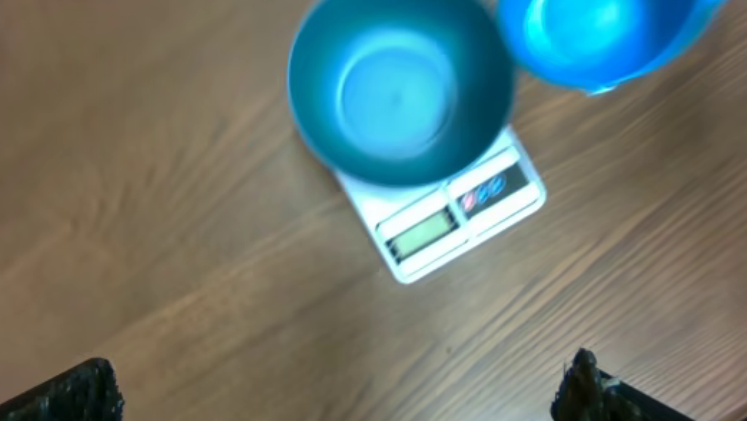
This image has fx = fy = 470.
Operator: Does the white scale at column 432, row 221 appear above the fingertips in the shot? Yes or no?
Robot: Yes
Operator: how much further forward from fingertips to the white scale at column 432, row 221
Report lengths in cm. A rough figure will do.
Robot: 30 cm
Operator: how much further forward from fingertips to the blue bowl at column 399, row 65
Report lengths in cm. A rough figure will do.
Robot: 35 cm
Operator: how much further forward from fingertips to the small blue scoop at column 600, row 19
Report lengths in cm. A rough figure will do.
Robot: 18 cm
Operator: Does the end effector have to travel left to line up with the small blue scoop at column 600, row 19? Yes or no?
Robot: No
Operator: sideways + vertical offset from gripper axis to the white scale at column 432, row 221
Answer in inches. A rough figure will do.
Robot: 3 in right; 4 in down
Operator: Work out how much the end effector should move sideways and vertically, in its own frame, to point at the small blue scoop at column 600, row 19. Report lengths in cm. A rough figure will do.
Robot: 13 cm right; 6 cm up
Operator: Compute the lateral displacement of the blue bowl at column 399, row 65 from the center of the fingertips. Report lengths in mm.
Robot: 46 mm right
